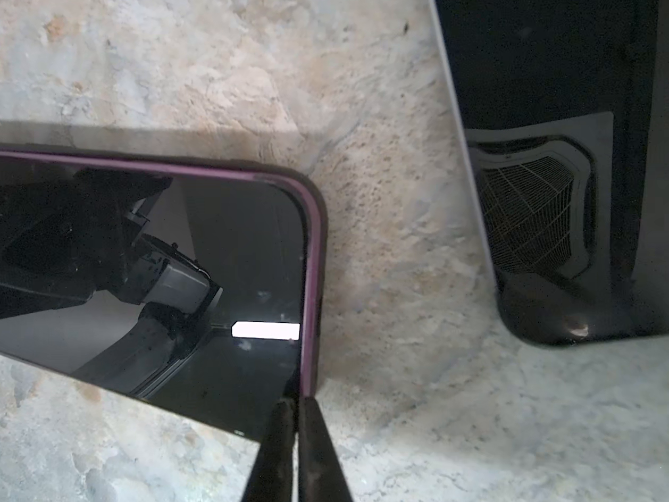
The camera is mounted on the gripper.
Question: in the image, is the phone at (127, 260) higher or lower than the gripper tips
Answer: The phone at (127, 260) is higher in the image.

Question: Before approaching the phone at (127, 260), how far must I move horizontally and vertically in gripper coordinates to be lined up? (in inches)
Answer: You'd move 1.9 inches to the left and 1.1 inches up.

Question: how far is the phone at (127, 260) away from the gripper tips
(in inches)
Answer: It measures 2.5 inches.

